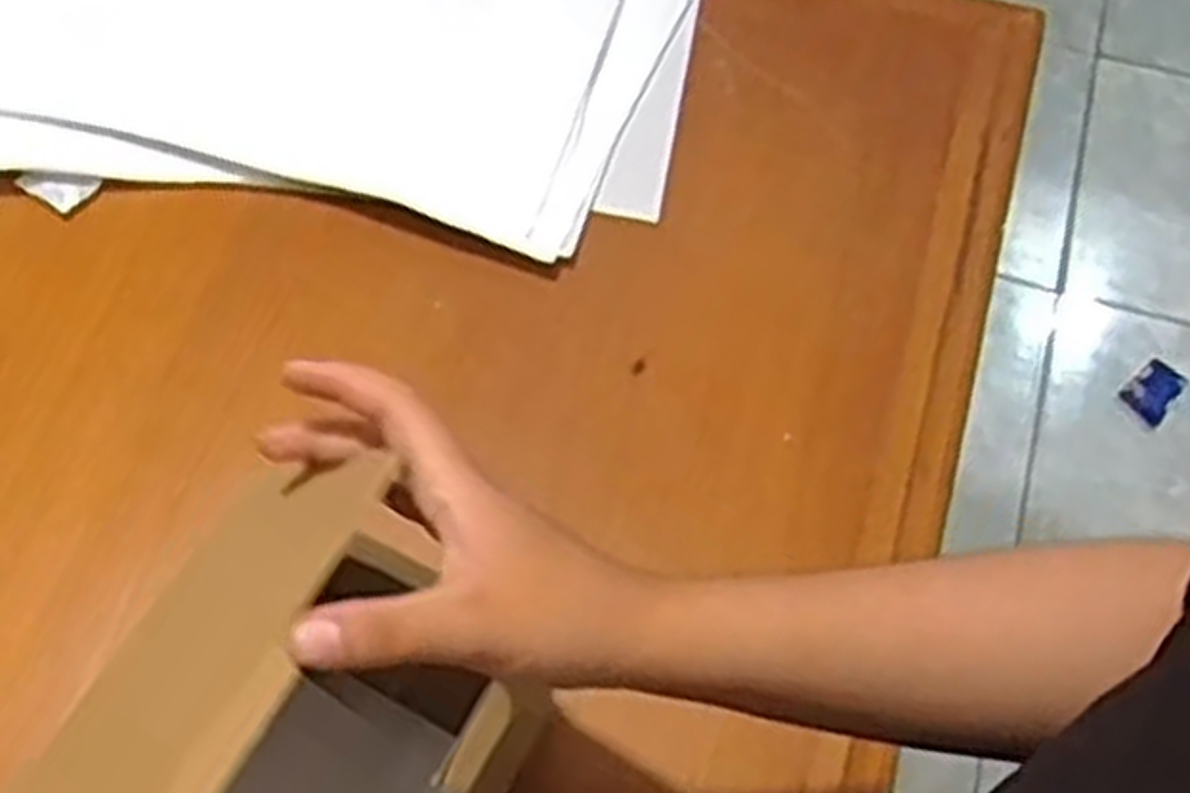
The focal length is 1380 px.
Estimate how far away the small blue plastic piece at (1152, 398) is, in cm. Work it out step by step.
Edge pixels: (1175, 369), (1133, 413)
Actual size ≈ 6.9 cm
Size in the image = √((1175 - 1133)² + (413 - 369)²) = 61 px
Distance = focal length · actual size / size in the image = 1380 · 6.9 / 61 = 156.1 cm
